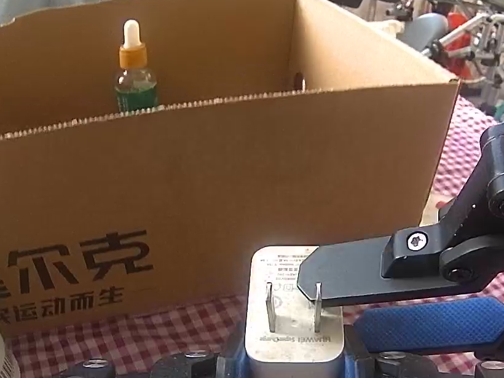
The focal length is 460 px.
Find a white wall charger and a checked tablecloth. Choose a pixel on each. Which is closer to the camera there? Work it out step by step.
White wall charger: at (296, 362), depth ≈ 11.3 cm
Checked tablecloth: at (183, 318), depth ≈ 22.5 cm
Depths: 11.3 < 22.5
Answer: white wall charger
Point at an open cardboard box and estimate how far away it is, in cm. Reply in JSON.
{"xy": [173, 189], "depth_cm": 18.2}
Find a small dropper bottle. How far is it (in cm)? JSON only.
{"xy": [134, 73], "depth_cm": 30.4}
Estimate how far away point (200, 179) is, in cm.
18.4
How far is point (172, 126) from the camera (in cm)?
16.4
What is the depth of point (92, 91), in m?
0.33
